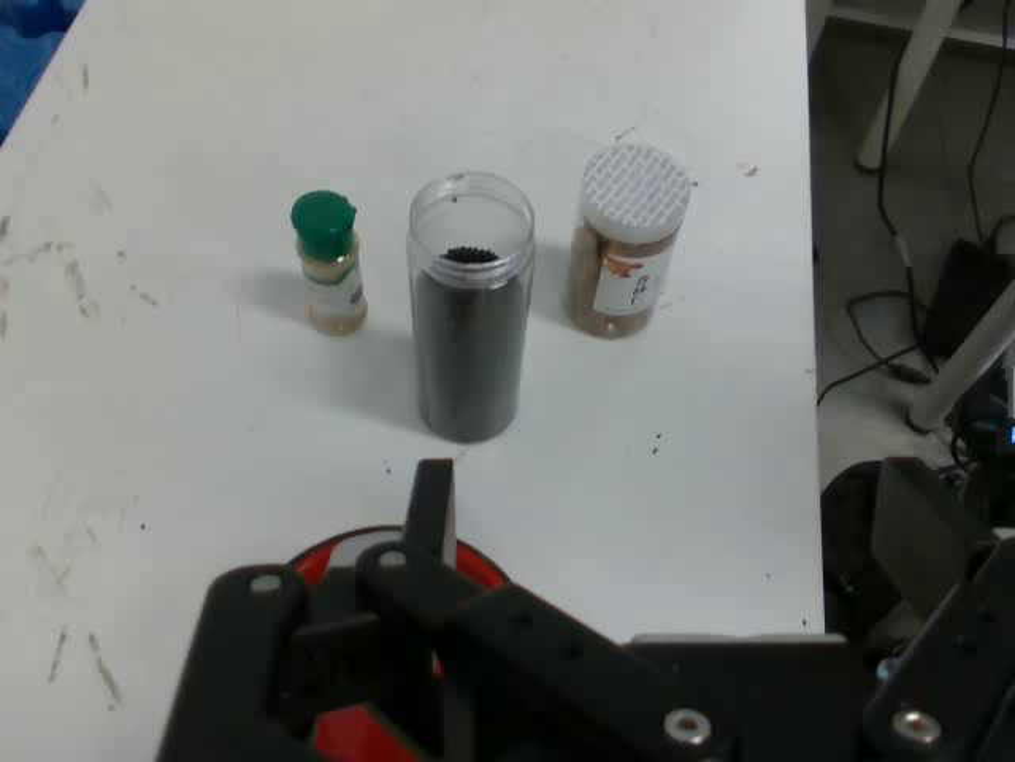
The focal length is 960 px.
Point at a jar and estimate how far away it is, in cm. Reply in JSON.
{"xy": [636, 189], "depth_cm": 55.7}
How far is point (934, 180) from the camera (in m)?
1.45
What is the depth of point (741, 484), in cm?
59.0
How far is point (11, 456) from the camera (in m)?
0.58
